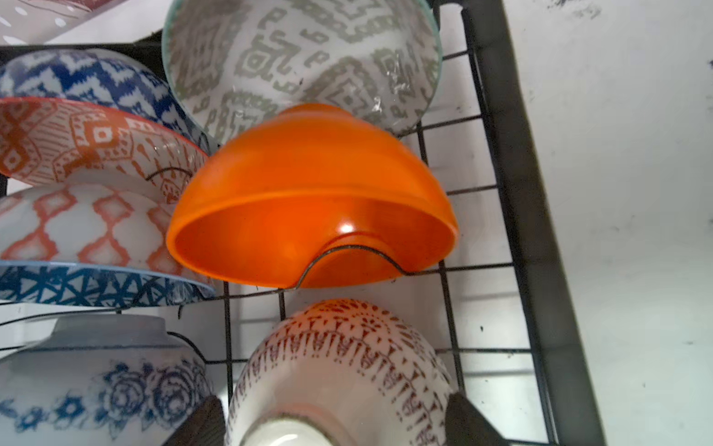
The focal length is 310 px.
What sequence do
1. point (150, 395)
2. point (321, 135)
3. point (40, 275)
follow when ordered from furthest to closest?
1. point (40, 275)
2. point (150, 395)
3. point (321, 135)

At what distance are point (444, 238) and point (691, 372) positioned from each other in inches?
5.03

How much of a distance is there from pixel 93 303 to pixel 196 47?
0.177 m

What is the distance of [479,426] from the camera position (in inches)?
2.87

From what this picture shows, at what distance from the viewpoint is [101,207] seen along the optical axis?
0.127 m

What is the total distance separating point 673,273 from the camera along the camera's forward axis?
154mm

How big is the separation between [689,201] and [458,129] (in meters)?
0.110

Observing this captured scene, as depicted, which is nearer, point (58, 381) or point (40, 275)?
point (58, 381)

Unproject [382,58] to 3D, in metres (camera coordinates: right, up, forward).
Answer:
(0.014, 0.082, 0.170)

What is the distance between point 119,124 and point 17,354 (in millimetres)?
146

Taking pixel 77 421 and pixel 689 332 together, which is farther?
pixel 689 332

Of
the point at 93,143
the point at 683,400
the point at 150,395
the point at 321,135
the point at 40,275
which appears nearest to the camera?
the point at 321,135

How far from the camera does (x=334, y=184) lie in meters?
0.083

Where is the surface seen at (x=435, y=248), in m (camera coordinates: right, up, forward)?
(0.035, -0.011, 0.140)

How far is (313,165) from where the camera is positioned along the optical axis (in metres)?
0.085

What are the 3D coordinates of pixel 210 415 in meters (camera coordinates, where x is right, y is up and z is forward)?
(-0.037, -0.046, 0.075)

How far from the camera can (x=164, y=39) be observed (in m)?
0.115

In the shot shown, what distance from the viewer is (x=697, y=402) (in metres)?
0.144

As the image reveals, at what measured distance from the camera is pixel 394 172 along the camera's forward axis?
93 millimetres

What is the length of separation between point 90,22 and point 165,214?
11.86 inches

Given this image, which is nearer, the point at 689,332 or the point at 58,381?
the point at 58,381

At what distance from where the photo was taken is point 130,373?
0.396ft

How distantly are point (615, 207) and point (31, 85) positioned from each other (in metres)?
0.274
